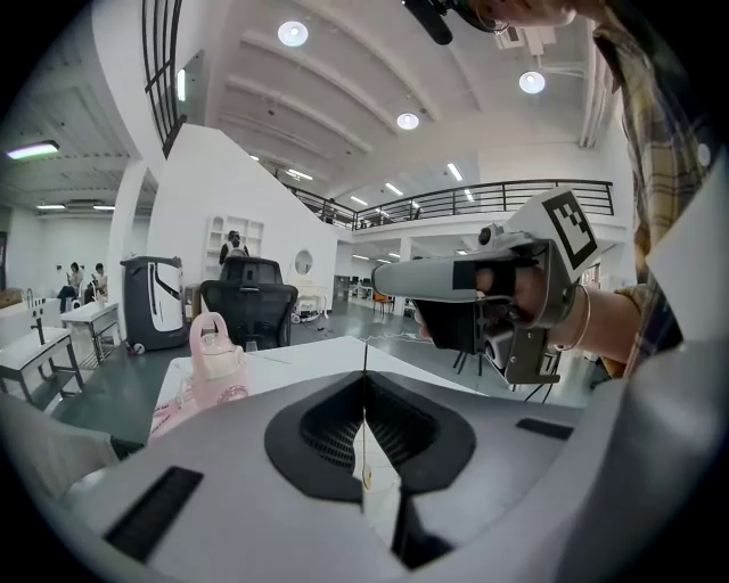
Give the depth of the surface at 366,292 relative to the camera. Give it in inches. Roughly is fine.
Around 227 inches
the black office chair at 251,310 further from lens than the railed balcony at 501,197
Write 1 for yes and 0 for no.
0
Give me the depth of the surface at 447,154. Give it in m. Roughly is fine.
Around 3.77 metres
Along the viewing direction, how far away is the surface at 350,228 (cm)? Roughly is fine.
Around 579 centimetres
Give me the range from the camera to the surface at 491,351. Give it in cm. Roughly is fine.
Around 13 centimetres
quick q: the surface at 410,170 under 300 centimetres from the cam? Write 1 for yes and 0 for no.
0
